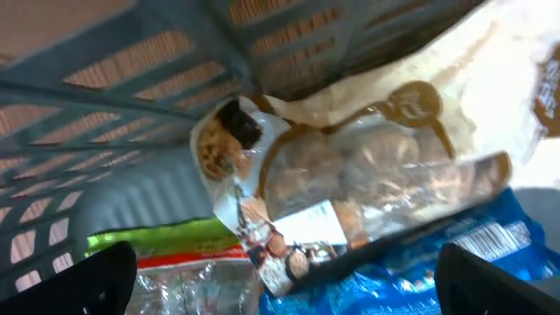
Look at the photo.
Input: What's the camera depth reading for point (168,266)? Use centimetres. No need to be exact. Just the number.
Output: 18
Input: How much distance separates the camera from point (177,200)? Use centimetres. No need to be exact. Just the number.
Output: 22
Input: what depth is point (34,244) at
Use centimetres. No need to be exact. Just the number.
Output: 19
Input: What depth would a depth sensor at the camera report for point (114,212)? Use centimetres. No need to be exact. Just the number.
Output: 22
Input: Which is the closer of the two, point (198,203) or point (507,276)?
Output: point (507,276)
